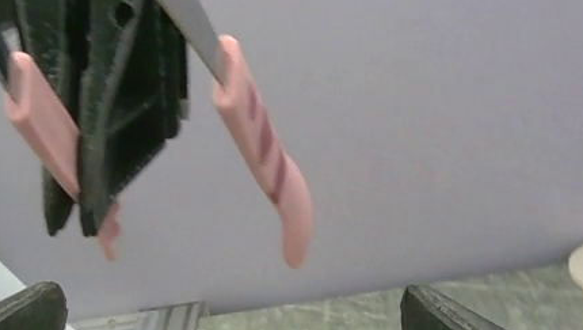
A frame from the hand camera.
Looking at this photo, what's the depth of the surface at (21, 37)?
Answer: 217 millimeters.
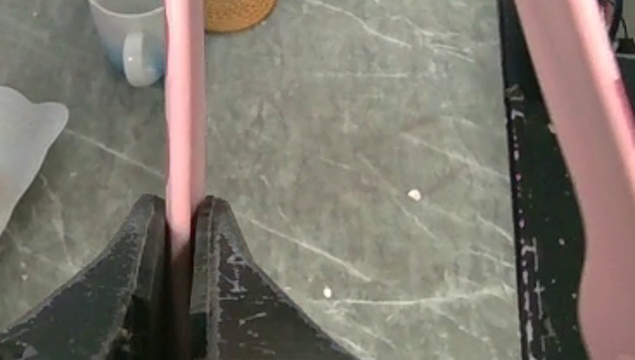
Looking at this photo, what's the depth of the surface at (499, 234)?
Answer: 586 millimeters.
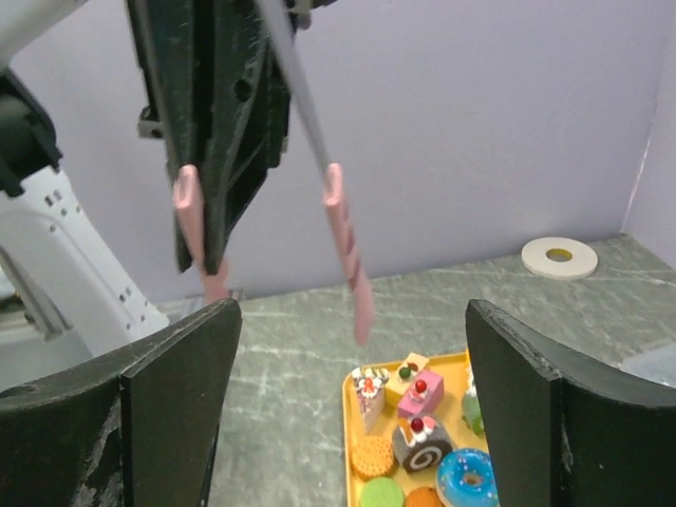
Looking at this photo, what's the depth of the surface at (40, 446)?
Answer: 65 millimeters.
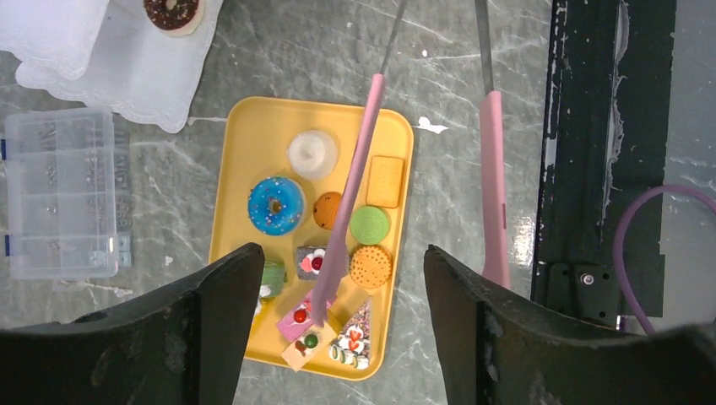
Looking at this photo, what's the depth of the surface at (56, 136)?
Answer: 432 millimeters.
